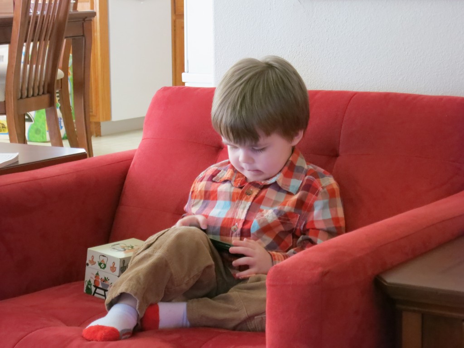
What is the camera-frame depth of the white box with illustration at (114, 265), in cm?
211.0
